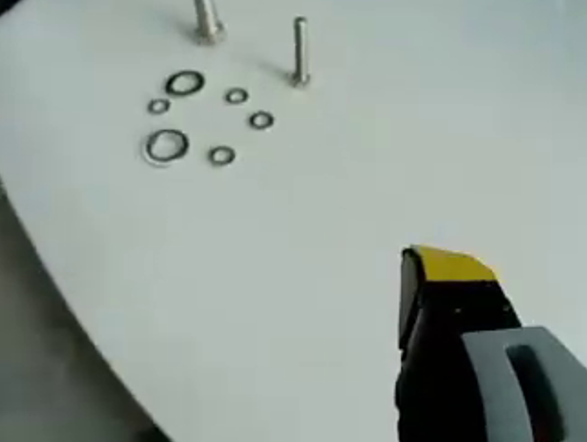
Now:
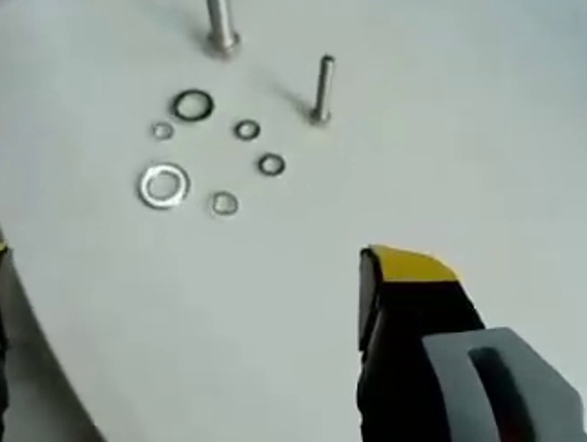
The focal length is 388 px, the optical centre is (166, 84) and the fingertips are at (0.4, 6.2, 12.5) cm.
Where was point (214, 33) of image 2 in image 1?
[200, 25]
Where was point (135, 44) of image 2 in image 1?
[129, 42]
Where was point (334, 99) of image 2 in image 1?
[311, 61]
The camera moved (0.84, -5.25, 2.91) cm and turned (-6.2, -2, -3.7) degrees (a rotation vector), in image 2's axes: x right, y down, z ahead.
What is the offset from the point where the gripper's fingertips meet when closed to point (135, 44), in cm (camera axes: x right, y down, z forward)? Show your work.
Match in image 1: (129, 42)
Lens distortion: small
With the camera's turn undone = (129, 42) rotated by (6.2, 2, 3.7) degrees = (146, -3)
Parallax in y = -3 - 44 = -47 px
Pixels from centre = -3 - 84 = -87 px
Depth = (focal length * move down - pixels from centre * move ahead) / parallax = (388 * (-5.25) - (-87) * 2.91) / (-47) = (-2037 - (-253.17)) / (-47) = -1783.83 / (-47) = 38.0 cm
Right of the camera = (x - centre x) * depth / focal length = (135 - 166) * 38.0 / 388 = -3.0 cm
Down from the camera = (y - centre y) * depth / focal length = (44 - 84) * 38.0 / 388 = -3.9 cm
Offset = (right, down, depth) - fingertips = (-3.0, -3.9, 38.0) - (0.4, 6.2, 12.5) = (-3.4, -10.1, 25.5) cm
Is that point where the fingertips would close? no
